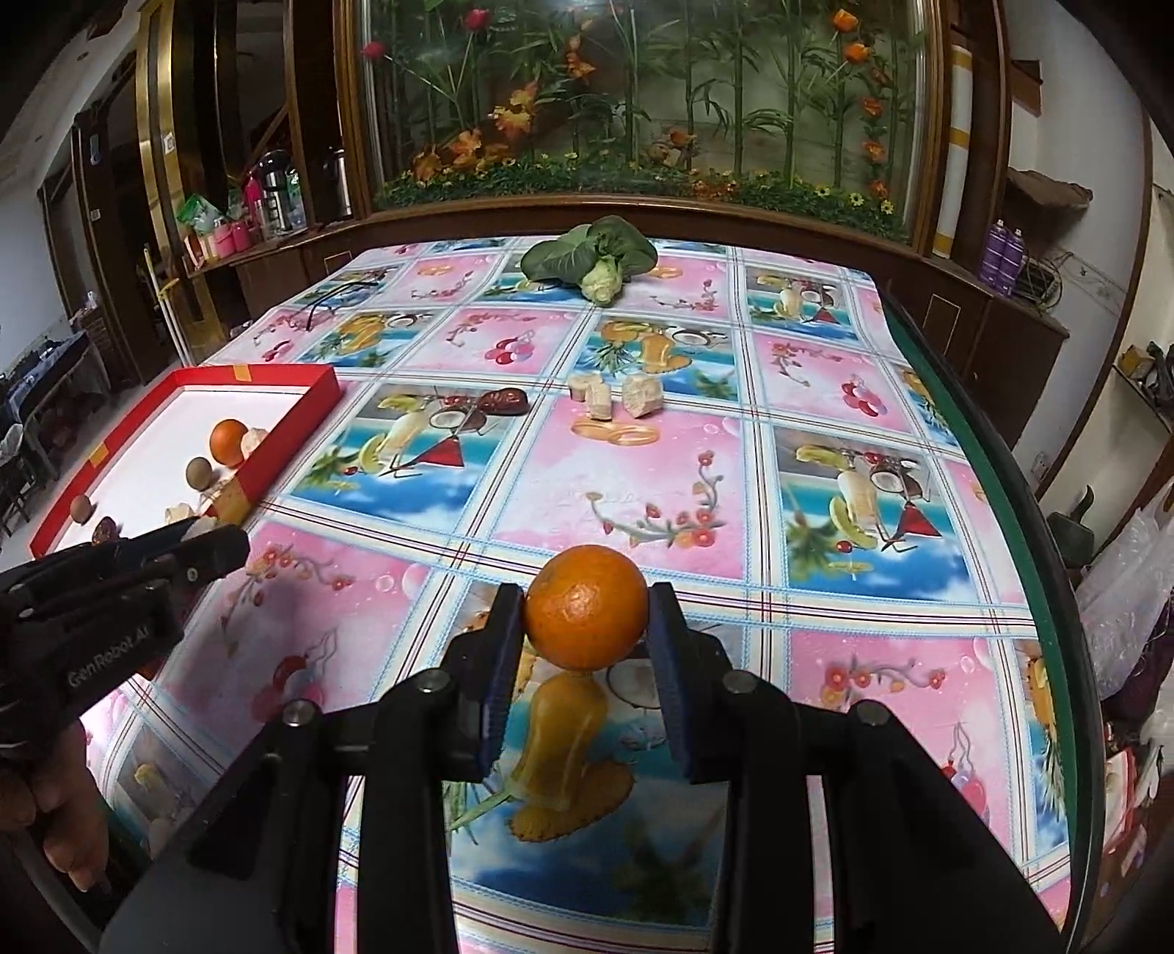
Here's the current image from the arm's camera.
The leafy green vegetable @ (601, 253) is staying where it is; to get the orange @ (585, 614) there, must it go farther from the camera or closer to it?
farther
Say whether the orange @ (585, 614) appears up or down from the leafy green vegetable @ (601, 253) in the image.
down
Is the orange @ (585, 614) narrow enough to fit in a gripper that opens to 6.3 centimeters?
yes
